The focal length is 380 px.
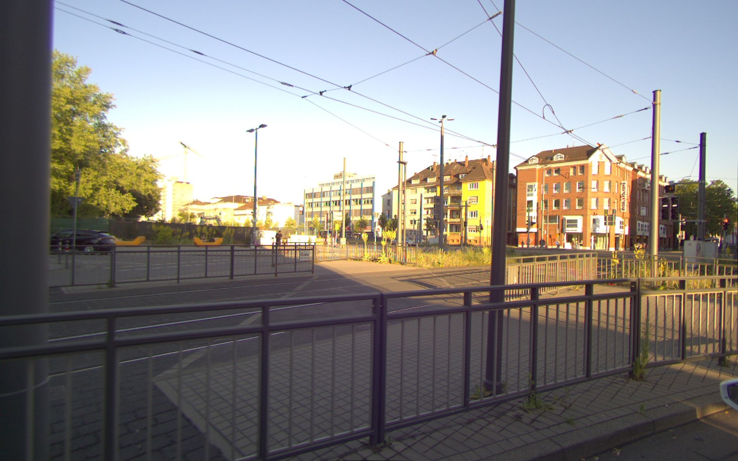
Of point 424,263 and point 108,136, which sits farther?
point 108,136

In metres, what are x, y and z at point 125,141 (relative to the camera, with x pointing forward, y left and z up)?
(52.16, 33.89, 12.13)

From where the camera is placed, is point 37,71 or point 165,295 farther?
point 165,295

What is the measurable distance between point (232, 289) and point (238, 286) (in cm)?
67

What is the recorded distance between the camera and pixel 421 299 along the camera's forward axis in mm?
7858

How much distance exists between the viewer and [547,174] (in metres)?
78.8

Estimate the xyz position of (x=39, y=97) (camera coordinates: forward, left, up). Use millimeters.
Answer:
(2143, 1884, 742)

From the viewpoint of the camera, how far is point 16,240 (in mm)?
2040

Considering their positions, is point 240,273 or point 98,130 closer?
point 240,273

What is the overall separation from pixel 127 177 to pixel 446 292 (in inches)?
2119

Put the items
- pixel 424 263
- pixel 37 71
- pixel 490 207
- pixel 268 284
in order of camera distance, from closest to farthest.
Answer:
pixel 37 71
pixel 490 207
pixel 268 284
pixel 424 263

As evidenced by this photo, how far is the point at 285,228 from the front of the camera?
5360cm

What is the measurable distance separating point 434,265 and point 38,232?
14.9m

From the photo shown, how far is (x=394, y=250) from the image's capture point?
57.3 ft

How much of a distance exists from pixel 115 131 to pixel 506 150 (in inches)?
2425

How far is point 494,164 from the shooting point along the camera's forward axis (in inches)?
121

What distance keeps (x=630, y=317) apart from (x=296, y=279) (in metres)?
7.71

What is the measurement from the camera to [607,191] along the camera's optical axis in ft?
243

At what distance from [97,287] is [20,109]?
25.5 feet

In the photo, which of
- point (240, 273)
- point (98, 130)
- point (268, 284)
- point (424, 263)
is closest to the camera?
point (268, 284)

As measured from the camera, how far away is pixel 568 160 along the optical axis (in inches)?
2994

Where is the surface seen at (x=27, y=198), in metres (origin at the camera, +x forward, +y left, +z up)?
(2.08, 1.90, 0.18)

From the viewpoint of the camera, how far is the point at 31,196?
2111mm
